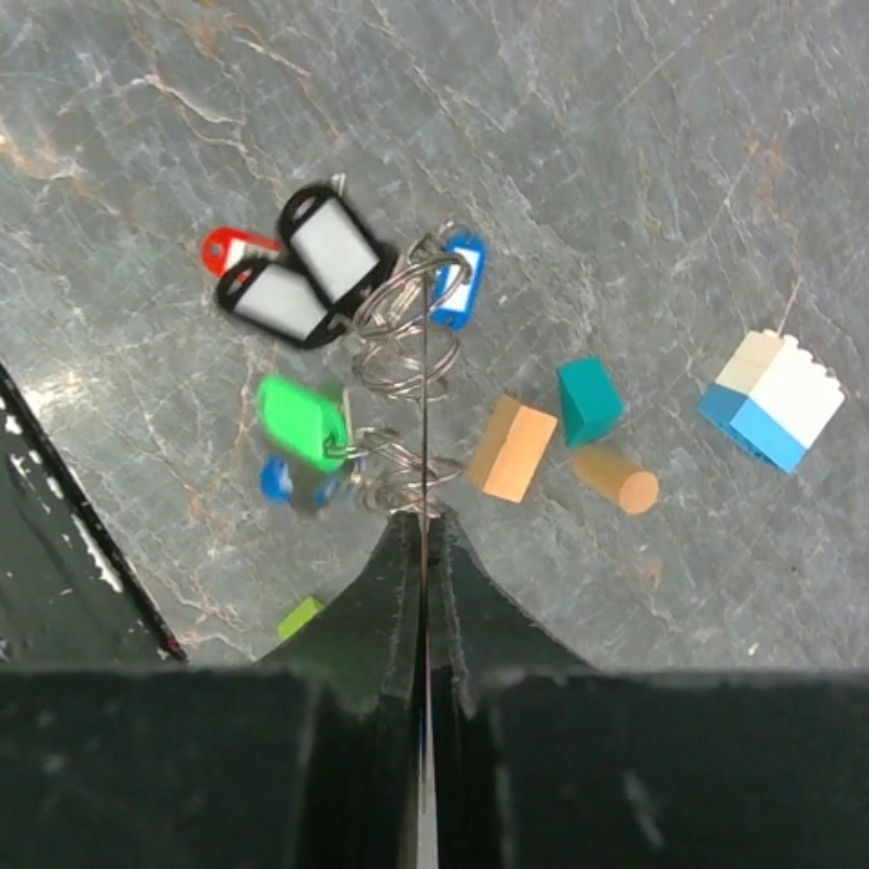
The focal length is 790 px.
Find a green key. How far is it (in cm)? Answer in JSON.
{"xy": [301, 415], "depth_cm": 37.6}
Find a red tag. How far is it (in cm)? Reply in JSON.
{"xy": [227, 243], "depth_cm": 34.5}
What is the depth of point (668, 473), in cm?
47.7
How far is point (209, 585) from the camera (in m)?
0.394
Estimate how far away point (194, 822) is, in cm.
3.0
